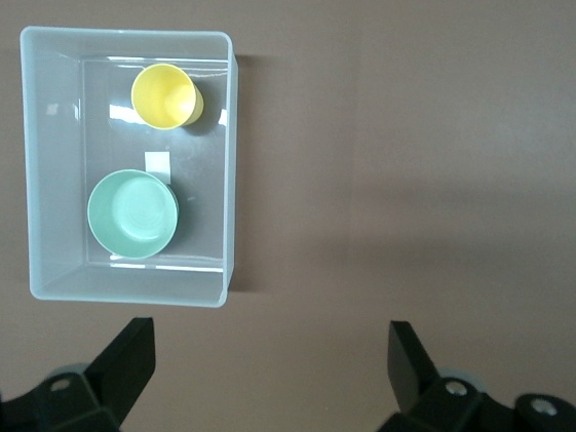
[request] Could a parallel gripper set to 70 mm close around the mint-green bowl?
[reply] no
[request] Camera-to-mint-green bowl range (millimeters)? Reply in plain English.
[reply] Roughly 566 mm.
